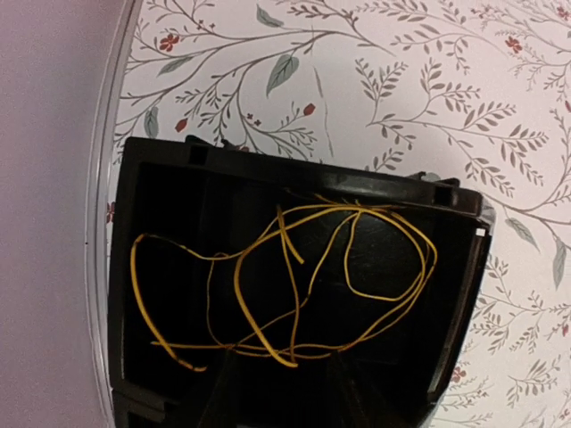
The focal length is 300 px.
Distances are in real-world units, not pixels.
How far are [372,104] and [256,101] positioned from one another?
73 mm

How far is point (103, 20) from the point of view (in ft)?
0.734

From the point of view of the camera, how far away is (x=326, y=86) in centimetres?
17.9

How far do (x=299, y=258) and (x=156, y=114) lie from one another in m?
0.137

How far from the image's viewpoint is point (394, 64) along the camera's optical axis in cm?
17.3

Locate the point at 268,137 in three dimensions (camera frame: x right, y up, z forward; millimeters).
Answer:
(-9, 45, 184)

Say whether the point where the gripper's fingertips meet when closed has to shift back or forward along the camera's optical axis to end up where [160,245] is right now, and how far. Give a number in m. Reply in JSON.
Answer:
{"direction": "forward", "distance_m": 0.044}

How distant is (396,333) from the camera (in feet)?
0.561

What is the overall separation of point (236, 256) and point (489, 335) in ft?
0.607

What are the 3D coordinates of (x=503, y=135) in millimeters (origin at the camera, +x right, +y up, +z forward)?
(150, 51, 165)

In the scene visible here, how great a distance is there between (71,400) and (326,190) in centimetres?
31.7

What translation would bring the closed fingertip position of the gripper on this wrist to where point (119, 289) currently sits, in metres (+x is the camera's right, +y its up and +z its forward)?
(-0.069, 0.018, 0.019)

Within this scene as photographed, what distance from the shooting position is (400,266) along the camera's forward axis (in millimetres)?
170

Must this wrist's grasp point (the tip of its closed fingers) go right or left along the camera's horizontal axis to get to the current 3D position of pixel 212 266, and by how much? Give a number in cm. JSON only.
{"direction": "left", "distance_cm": 4.4}

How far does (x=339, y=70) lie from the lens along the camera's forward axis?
0.178 m

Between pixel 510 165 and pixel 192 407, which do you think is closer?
pixel 192 407

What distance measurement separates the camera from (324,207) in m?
0.176

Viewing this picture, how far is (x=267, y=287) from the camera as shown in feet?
0.594

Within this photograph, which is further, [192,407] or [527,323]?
[527,323]

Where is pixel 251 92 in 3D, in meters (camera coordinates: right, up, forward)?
(-0.020, 0.076, 0.185)

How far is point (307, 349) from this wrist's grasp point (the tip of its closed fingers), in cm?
9.1

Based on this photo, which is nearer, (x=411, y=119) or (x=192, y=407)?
(x=192, y=407)

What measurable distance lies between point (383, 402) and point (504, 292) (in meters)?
0.167

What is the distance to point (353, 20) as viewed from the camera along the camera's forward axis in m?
0.175

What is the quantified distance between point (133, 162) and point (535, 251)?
0.250 metres
